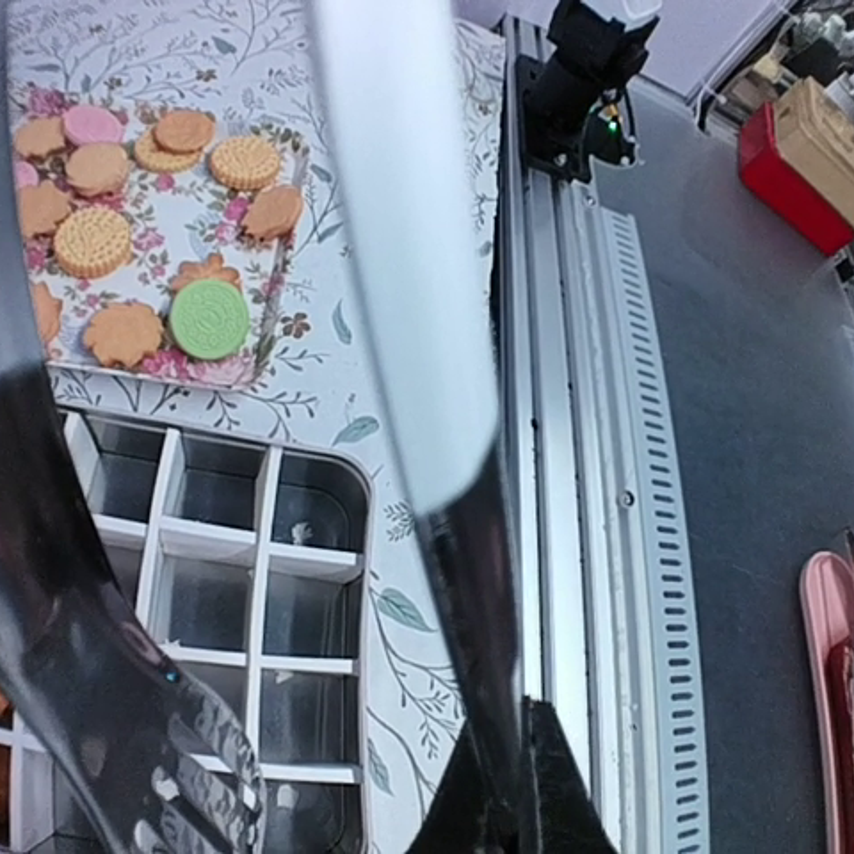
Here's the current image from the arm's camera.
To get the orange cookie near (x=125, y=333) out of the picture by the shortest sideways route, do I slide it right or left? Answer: left
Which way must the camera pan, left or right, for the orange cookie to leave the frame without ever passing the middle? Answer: right
